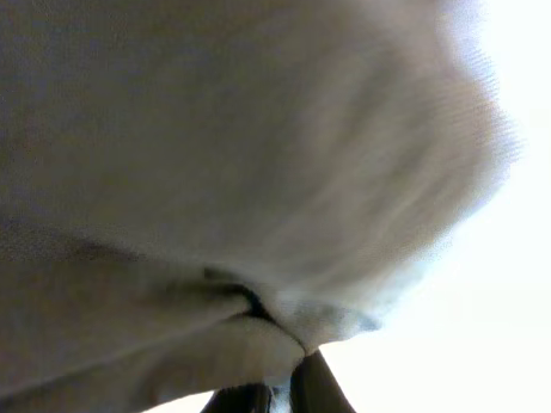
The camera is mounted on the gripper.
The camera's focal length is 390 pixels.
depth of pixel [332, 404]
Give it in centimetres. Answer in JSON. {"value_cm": 5.8}
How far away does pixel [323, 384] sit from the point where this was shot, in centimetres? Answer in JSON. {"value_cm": 6.4}
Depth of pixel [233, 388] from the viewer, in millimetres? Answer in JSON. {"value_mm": 63}
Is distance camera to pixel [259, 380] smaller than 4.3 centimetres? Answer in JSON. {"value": false}
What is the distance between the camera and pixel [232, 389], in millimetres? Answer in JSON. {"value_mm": 62}
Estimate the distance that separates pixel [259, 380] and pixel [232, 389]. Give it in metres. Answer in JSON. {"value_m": 0.006}
